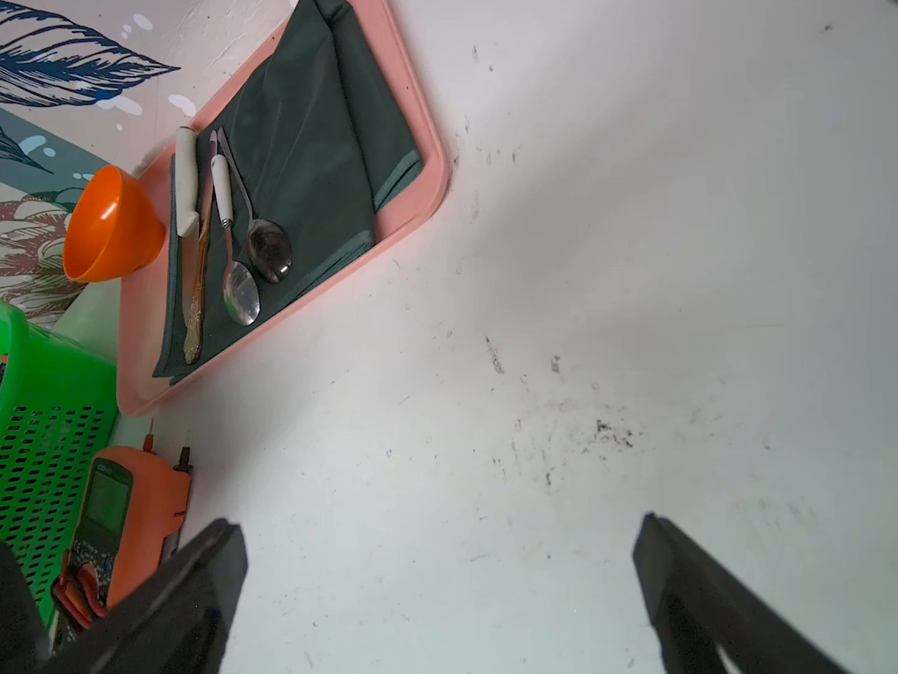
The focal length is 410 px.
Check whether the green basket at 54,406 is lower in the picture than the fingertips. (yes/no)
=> no
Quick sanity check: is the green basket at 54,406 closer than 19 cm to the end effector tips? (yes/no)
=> no
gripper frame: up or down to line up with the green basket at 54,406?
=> down
